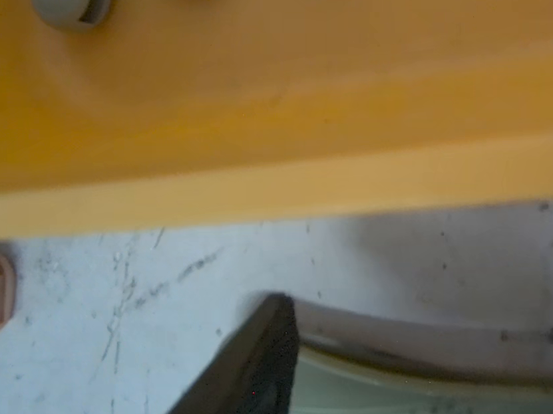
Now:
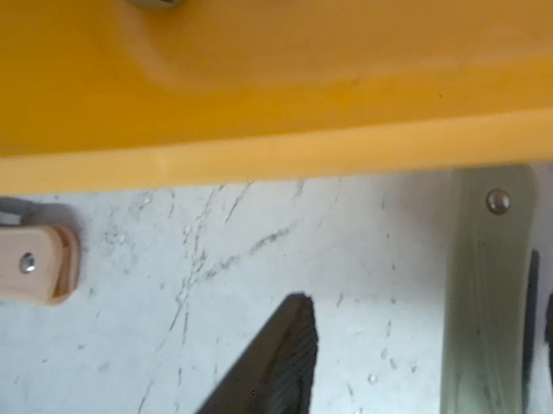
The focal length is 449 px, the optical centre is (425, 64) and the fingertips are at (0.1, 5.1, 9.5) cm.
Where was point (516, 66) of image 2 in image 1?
[437, 80]
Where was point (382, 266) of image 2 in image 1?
[309, 293]
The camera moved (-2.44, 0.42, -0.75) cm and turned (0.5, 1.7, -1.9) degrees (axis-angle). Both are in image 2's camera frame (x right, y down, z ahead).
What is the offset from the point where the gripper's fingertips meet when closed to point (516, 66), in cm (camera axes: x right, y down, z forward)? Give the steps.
Match in image 1: (437, 80)
Lens distortion: small
Corrected for the turn = (437, 80) rotated by (-0.5, -1.7, 1.9) degrees = (423, 84)
Disparity in x = 423 - 516 = -93 px
Pixels from centre = 423 - 425 = -2 px
Depth = (focal length * move right - pixels from centre * move ahead) / disparity = (449 * (-2.44) - (-2) * (-0.75)) / (-93) = (-1095.56 - 1.5) / (-93) = -1097.06 / (-93) = 11.8 cm
Right of the camera = (x - centre x) * depth / focal length = (516 - 425) * 11.8 / 449 = 2.4 cm
Down from the camera = (y - centre y) * depth / focal length = (66 - 64) * 11.8 / 449 = 0.1 cm
Offset = (right, down, depth) - fingertips = (2.4, 0.1, 11.8) - (0.1, 5.1, 9.5) = (2.3, -5.0, 2.3) cm
Between the fingers? no
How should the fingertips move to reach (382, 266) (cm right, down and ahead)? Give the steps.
Match in image 1: (309, 293)
Lens distortion: small
Corrected for the turn = (309, 293) rotated by (-0.5, -1.7, 1.9) degrees = (286, 296)
Disparity in x = 286 - 382 = -96 px
Pixels from centre = 286 - 425 = -139 px
Depth = (focal length * move right - pixels from centre * move ahead) / disparity = (449 * (-2.44) - (-139) * (-0.75)) / (-96) = (-1095.56 - 104.25) / (-96) = -1199.81 / (-96) = 12.5 cm
Right of the camera: about -1.2 cm
Down from the camera: about 5.3 cm
Offset = (right, down, depth) - fingertips = (-1.2, 5.3, 12.5) - (0.1, 5.1, 9.5) = (-1.3, 0.2, 3.0) cm
Between the fingers? no
